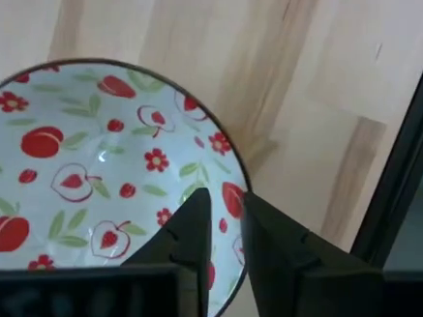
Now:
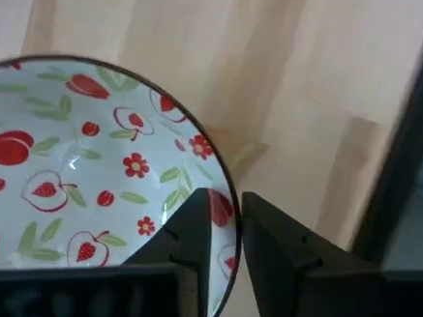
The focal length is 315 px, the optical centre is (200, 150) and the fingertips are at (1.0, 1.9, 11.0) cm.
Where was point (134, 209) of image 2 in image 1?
[154, 200]
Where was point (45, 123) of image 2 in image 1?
[75, 119]
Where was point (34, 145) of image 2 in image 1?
[64, 140]
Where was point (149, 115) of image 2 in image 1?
[171, 113]
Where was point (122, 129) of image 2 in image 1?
[145, 126]
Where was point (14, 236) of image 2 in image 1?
[45, 223]
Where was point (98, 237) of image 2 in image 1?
[120, 226]
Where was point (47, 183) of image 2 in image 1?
[75, 175]
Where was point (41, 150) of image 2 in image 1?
[70, 144]
